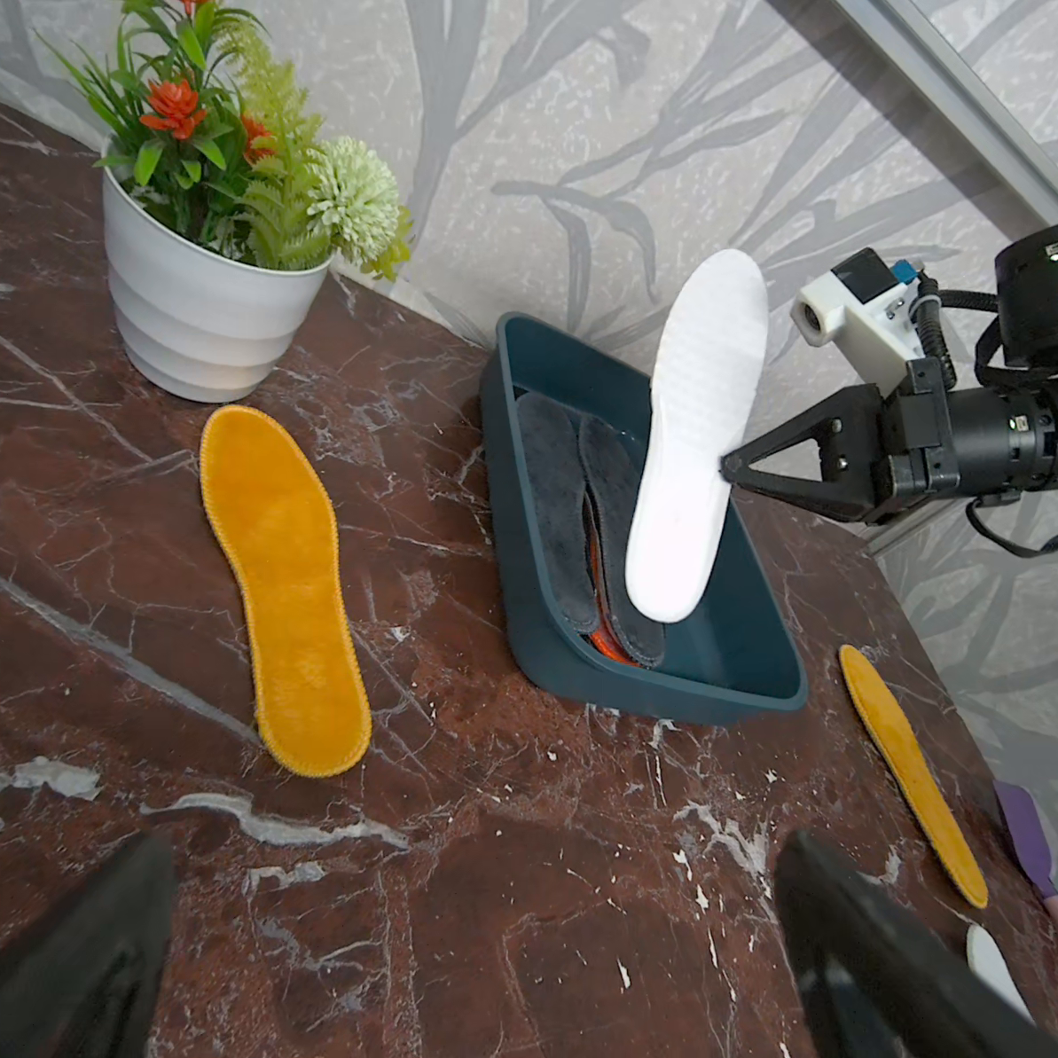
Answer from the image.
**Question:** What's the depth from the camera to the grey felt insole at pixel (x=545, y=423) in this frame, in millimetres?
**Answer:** 539 millimetres

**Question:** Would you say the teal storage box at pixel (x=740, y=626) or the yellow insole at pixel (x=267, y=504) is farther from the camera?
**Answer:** the teal storage box

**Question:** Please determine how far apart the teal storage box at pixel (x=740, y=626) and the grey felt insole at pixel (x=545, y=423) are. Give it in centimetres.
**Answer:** 23.5 centimetres

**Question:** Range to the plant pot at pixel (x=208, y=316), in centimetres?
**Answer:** 33.8 centimetres

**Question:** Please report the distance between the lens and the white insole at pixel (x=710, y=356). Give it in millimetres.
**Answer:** 367 millimetres

